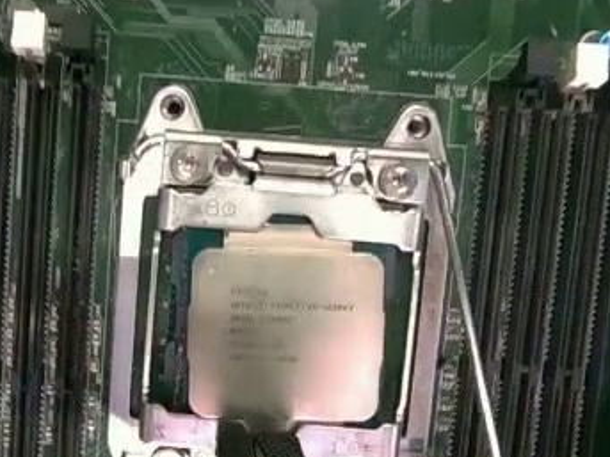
Compute the depth of the spot at x=38, y=450 in camera coordinates. Report lengths in mm. Number only.
164
Not the pixel distance, the real one: how far is the spot at x=38, y=450 from the spot at x=303, y=416 in mm? Number only.
64
how far away is the spot at x=303, y=416 from the camera in this shot
Report lengths in mm. Number only.
164
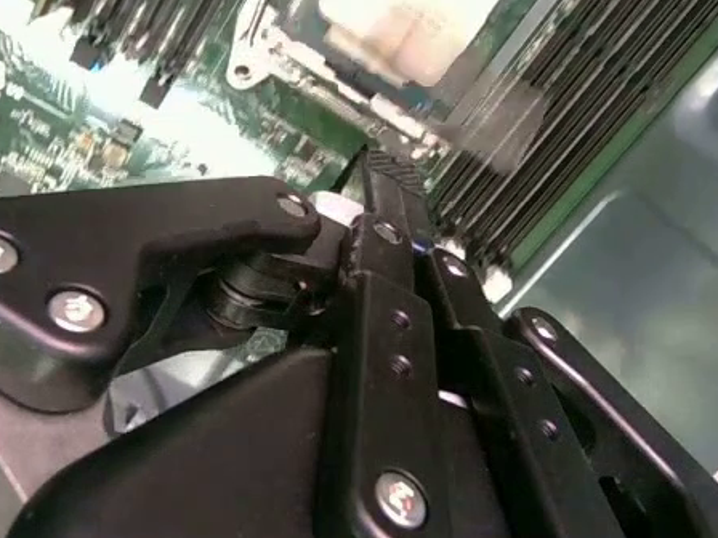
Compute the depth of the spot at x=547, y=159 in camera coordinates. Report lengths in mm. Number only.
211
Not the pixel distance, the real one: how far is the spot at x=651, y=80 from the spot at x=101, y=106 in mm? Number only.
174
how far away is the spot at x=334, y=477 from the camera in this shot
Report lengths in mm. Number only.
68
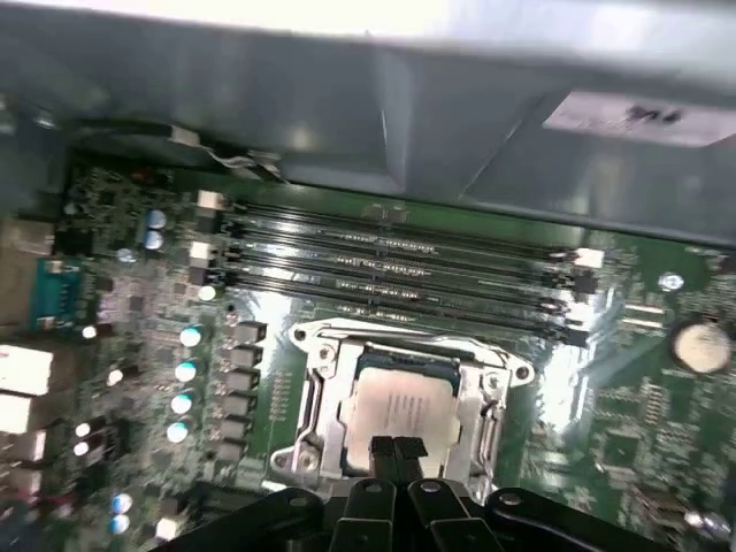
Compute the depth of the cpu @ x=403, y=403 in camera coordinates. Report lengths in mm. Number only.
187
Not the pixel distance, the real one: how far is the cpu @ x=403, y=403 from the green motherboard @ x=621, y=381 in mm? Number only.
92
how far away is the green motherboard @ x=621, y=381 from the camera in this shot
Report lengths in mm. Number only.
188
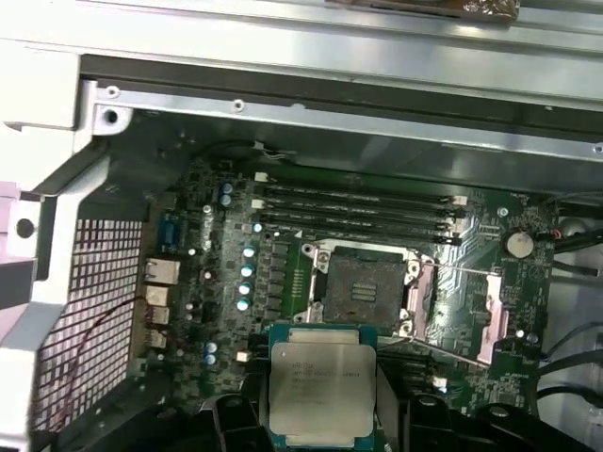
Compute the depth of the spot at x=38, y=347 in camera coordinates. Report lengths in mm. Number only.
147
Not the pixel distance, the real one: how far is the cpu @ x=320, y=381 from the spot at x=556, y=293 in mm? Number only.
251
how far away is the cpu @ x=320, y=381 from the camera in this shot
Report lengths in mm. Number only.
152
